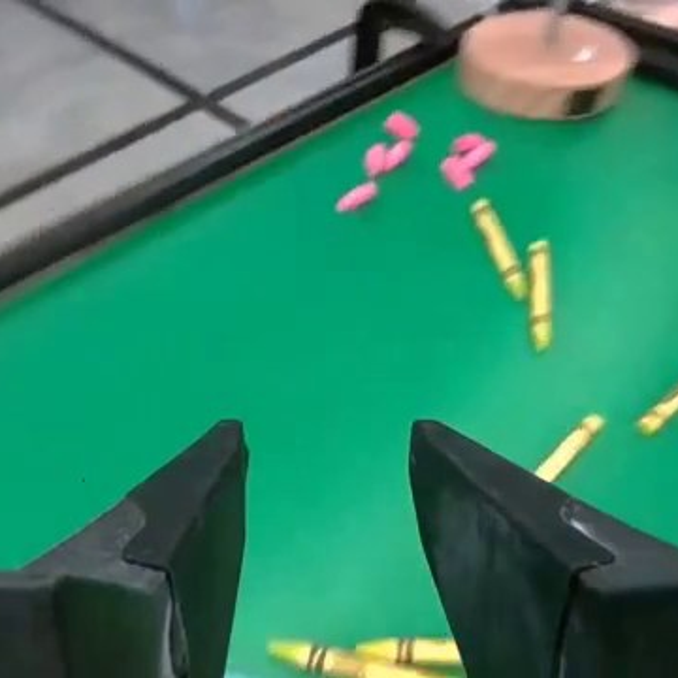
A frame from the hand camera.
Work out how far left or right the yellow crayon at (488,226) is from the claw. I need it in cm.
right: 14.3
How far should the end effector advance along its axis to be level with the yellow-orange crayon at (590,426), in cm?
19.3
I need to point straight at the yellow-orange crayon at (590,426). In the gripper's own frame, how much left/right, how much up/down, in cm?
right: 16.0 and down: 9.6
